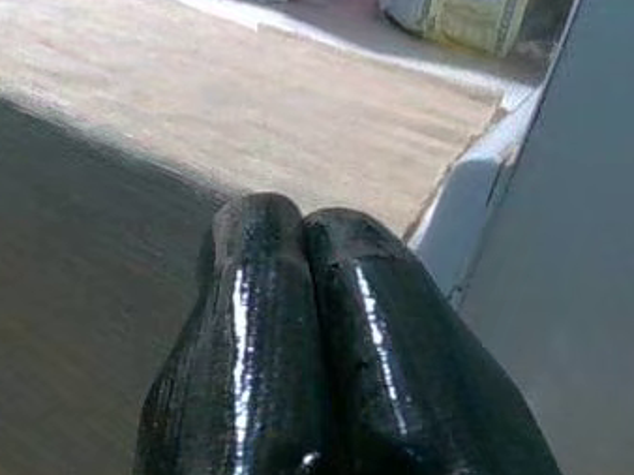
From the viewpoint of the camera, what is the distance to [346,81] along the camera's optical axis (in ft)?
1.17

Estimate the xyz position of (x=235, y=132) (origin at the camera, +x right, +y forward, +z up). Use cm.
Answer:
(-2.8, 25.6, 3.6)

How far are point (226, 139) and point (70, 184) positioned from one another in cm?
5.3

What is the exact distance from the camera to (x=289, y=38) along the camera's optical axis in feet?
1.36

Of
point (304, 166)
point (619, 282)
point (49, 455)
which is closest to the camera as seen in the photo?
point (619, 282)

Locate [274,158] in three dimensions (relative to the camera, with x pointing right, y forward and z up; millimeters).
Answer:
(-14, 243, 25)

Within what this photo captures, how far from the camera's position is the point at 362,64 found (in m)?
0.40

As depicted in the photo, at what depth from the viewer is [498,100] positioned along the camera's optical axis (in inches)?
15.13

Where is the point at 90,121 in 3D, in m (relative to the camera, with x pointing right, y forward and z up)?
(-0.072, 0.234, 0.037)

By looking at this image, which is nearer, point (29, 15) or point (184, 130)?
point (184, 130)

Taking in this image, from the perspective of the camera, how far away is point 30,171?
9.43 inches

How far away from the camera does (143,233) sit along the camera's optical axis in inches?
8.99

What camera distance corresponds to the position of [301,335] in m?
0.07

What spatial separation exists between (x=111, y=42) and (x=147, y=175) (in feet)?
0.41

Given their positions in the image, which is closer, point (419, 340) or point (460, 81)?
point (419, 340)

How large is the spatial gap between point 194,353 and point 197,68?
26.7 centimetres

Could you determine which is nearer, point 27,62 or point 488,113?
point 27,62

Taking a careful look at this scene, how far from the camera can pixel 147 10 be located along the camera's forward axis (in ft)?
1.30

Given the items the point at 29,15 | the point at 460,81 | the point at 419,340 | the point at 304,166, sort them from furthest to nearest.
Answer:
1. the point at 460,81
2. the point at 29,15
3. the point at 304,166
4. the point at 419,340

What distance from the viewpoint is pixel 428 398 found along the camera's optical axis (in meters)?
0.06

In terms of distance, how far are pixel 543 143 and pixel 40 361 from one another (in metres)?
0.19

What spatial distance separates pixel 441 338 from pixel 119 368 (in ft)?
0.66
